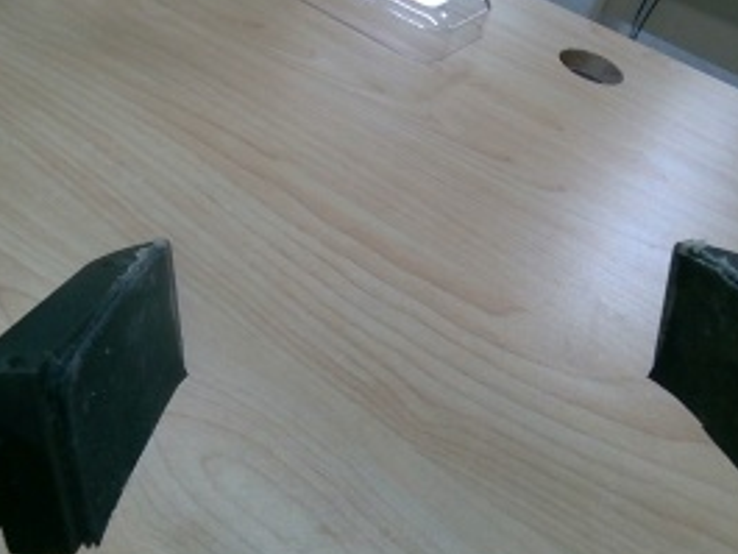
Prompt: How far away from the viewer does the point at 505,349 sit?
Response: 23.8cm

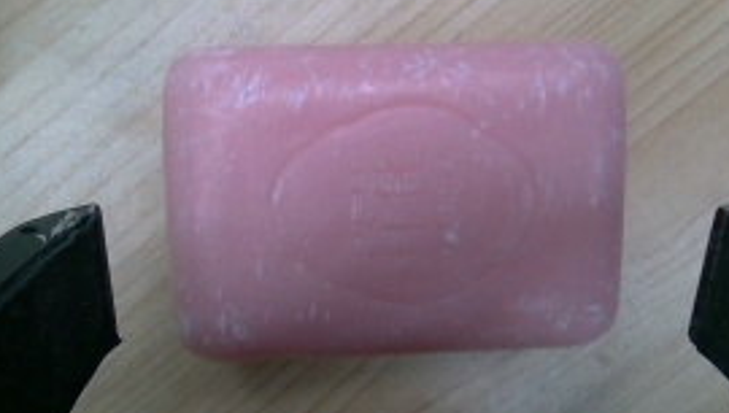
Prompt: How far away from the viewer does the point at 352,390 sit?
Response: 12.6cm

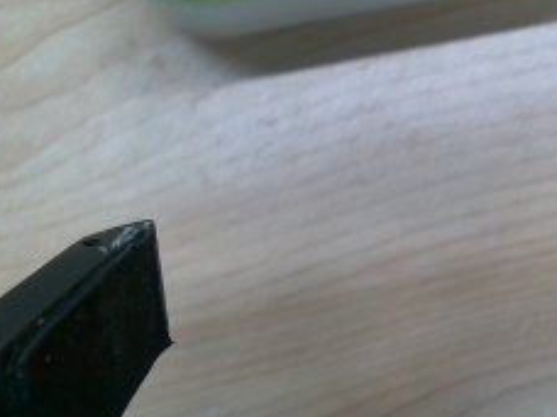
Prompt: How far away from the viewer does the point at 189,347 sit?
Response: 13.7cm

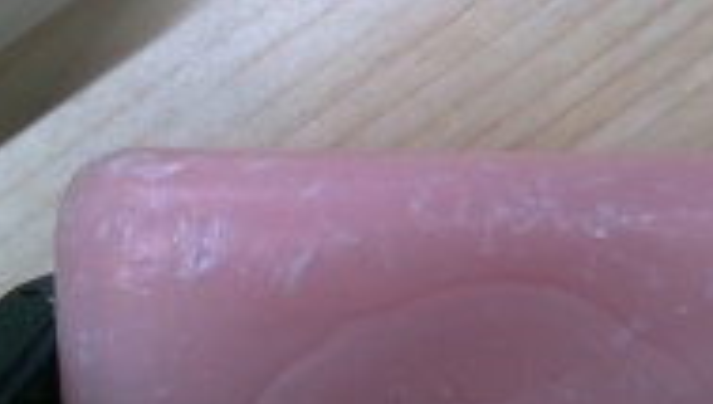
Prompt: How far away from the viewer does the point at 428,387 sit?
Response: 6.5cm

